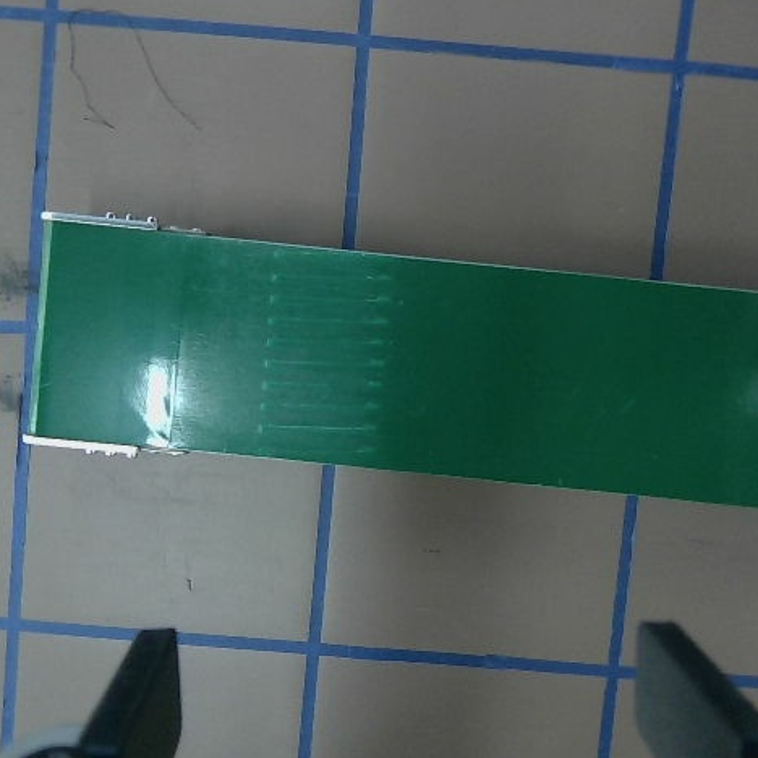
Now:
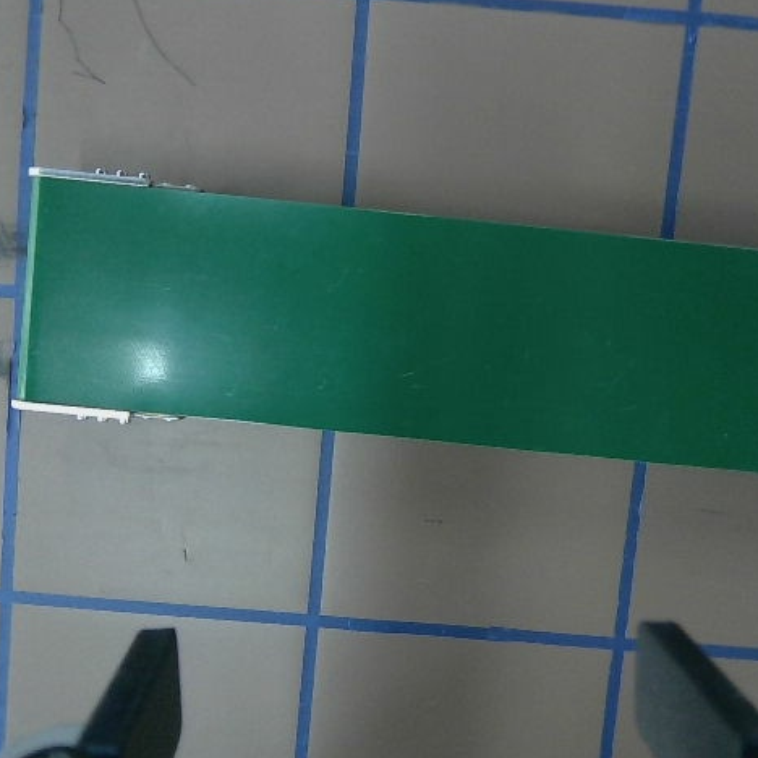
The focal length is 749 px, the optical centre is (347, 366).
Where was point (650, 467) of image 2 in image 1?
[641, 499]
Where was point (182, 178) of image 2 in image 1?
[188, 222]
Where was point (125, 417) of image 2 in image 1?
[133, 451]
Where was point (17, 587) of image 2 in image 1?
[24, 615]
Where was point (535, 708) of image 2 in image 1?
[531, 735]
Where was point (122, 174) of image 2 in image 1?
[131, 218]
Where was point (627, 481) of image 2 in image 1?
[619, 513]
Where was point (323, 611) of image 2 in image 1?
[323, 639]
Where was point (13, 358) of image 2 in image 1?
[24, 392]
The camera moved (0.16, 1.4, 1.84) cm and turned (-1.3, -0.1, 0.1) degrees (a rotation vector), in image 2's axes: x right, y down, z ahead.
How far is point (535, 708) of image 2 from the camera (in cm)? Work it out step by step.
Same point in image 1: (531, 735)
Lens distortion: small
With the camera's turn undone = (531, 735) rotated by (1.3, 0.1, -0.1) degrees = (531, 714)
Disparity in y = 714 − 708 = 6 px, too small to triangulate
Depth by eye ≈ 59.0 cm
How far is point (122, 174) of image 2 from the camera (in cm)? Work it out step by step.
Same point in image 1: (131, 218)
Lens distortion: small
With the camera's turn undone = (131, 218) rotated by (1.3, 0.1, -0.1) degrees = (131, 201)
Disparity in y = 201 − 174 = 27 px
Pixels from centre = 201 − 366 = -165 px
Depth = (focal length × move down − pixels from centre × move ahead) / disparity = (749 × 1.4 − (-165) × 1.84) / 27 = (1048.6 − (-303.6)) / 27 = 1352.2 / 27 = 50.1 cm
